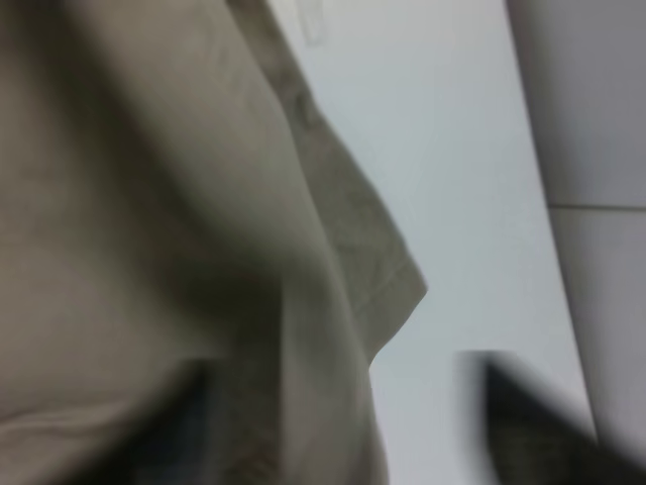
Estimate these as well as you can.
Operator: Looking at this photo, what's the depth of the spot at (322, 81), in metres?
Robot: 0.28m
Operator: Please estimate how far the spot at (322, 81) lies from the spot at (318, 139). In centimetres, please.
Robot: 3cm
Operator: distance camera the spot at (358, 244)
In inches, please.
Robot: 11in
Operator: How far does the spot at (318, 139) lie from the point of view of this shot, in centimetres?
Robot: 27cm
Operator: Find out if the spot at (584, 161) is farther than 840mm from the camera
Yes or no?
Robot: No
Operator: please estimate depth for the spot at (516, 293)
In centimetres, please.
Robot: 36cm
